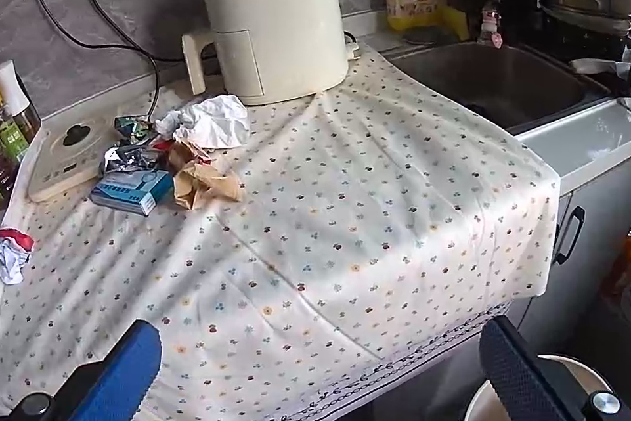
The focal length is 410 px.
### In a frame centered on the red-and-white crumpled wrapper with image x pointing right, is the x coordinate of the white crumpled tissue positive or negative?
positive

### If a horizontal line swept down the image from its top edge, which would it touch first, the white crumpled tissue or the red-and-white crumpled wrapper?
the white crumpled tissue

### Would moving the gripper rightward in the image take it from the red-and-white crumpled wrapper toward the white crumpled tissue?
yes

